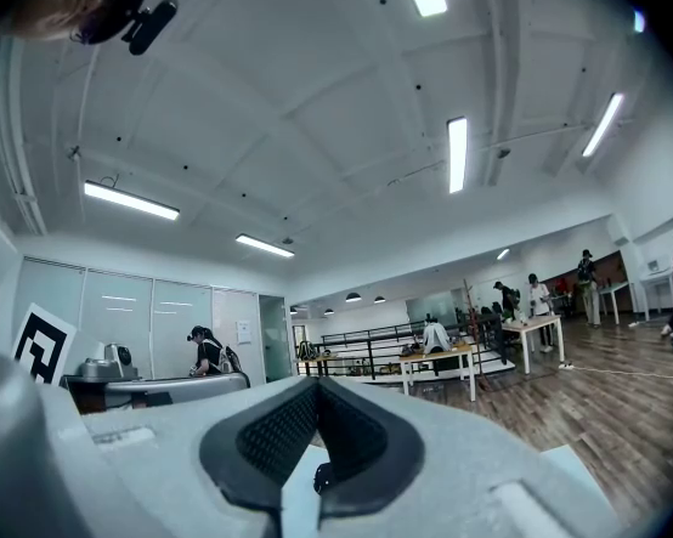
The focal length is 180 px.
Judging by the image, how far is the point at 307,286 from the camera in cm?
464.8

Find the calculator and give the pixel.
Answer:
(318, 475)

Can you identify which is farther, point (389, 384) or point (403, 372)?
point (389, 384)

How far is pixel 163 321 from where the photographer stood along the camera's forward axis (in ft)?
6.878

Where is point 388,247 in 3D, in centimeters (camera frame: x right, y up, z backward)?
(111.1, 47.6, -391.8)

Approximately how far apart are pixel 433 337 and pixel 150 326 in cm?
409.5

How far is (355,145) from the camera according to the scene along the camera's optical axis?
2.425 meters

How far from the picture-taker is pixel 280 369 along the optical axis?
400.7cm

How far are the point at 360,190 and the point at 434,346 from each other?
2866mm

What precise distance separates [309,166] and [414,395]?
395.7 cm

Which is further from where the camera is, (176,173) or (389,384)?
(389,384)

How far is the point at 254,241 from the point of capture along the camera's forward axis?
2729 millimetres

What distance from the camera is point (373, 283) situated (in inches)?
157.78

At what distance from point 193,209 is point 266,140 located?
1843mm

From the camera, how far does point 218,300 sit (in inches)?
121.28

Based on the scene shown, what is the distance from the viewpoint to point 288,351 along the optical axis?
4.137m

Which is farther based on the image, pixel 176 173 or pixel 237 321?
pixel 237 321

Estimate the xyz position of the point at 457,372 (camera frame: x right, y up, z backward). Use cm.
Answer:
(230.8, -186.8, -282.7)
